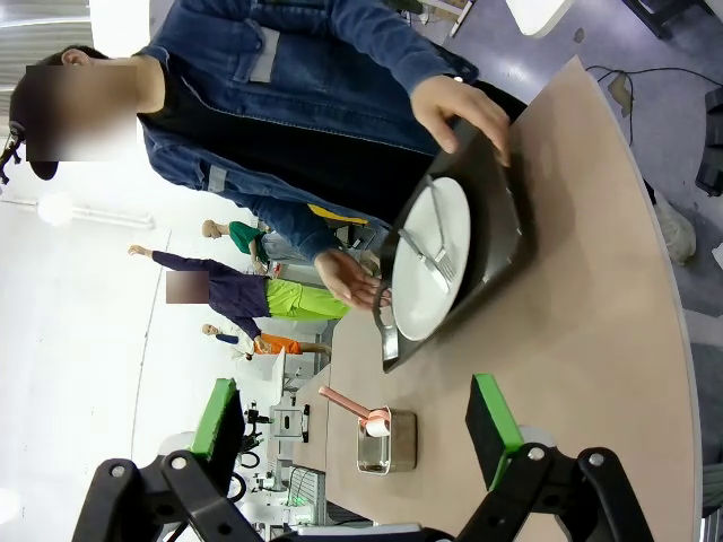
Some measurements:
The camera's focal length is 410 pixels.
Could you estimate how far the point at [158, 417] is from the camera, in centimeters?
421.9
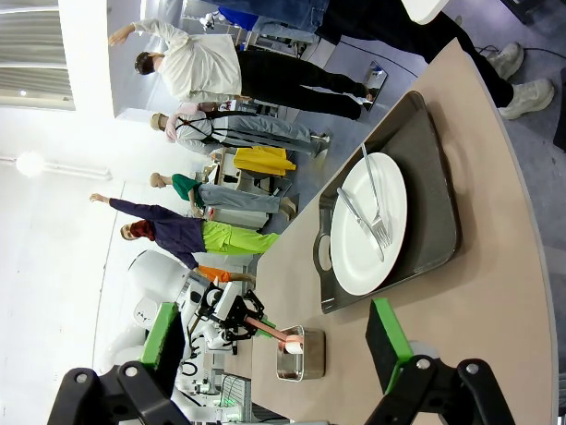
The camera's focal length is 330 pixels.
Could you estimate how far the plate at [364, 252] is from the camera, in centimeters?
59.5
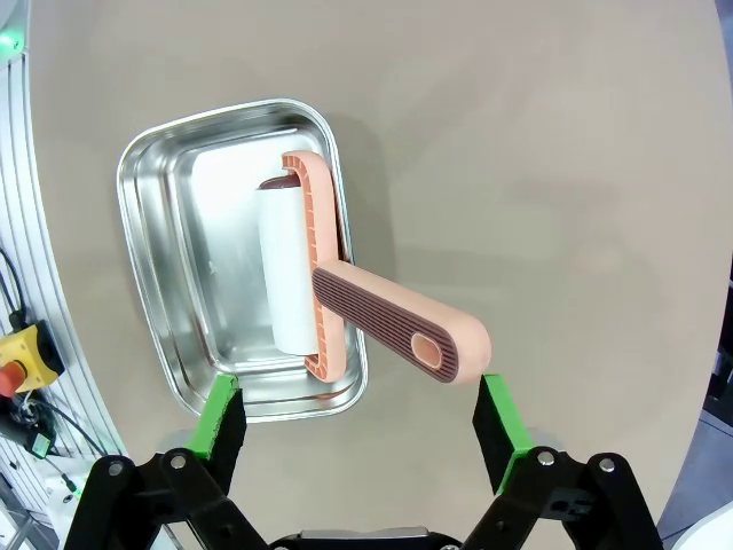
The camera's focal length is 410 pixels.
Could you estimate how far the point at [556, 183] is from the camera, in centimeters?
26.5
